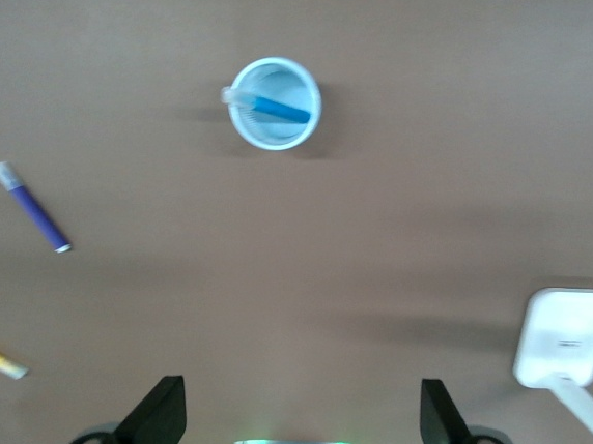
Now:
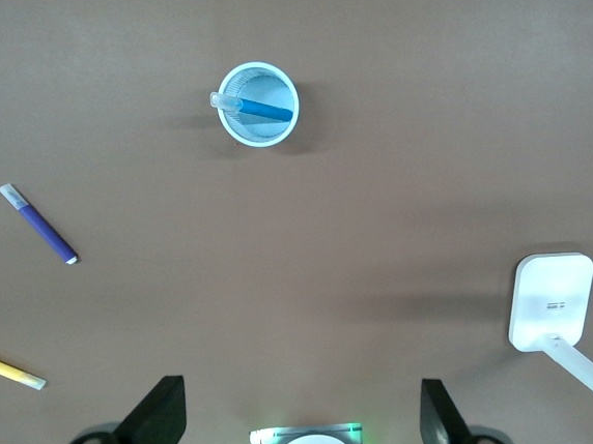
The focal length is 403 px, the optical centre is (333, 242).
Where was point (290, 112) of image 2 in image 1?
[308, 114]
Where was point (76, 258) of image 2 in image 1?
[68, 246]
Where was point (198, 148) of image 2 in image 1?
[206, 143]
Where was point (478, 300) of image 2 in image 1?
[487, 330]
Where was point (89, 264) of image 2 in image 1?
[81, 254]
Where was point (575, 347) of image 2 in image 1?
[585, 388]
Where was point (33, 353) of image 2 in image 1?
[16, 340]
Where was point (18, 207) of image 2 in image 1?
[9, 188]
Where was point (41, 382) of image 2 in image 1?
[23, 370]
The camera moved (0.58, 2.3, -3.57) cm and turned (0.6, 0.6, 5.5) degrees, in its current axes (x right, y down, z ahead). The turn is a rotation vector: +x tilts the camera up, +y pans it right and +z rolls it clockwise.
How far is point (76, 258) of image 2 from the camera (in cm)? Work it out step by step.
Same point in image 1: (68, 246)
Lens distortion: small
Without the rotation = (68, 246) rotated by (-0.6, -0.6, -5.5) degrees = (64, 276)
Parallax in y = 276 - 258 = 18 px
Pixels from centre = 276 - 242 = 34 px
Depth = (focal length * move down - pixels from centre * move ahead) / parallax = (403 * 2.3 - 34 * (-3.57)) / 18 = (926.9 - (-121.38)) / 18 = 1048.28 / 18 = 58.2 cm
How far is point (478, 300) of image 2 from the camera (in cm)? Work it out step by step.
Same point in image 1: (487, 330)
Lens distortion: small
Without the rotation = (487, 330) rotated by (-0.6, -0.6, -5.5) degrees = (490, 319)
Parallax in y = 319 - 300 = 19 px
Pixels from centre = 319 - 242 = 77 px
Depth = (focal length * move down - pixels from centre * move ahead) / parallax = (403 * 2.3 - 77 * (-3.57)) / 19 = (926.9 - (-274.89)) / 19 = 1201.79 / 19 = 63.3 cm
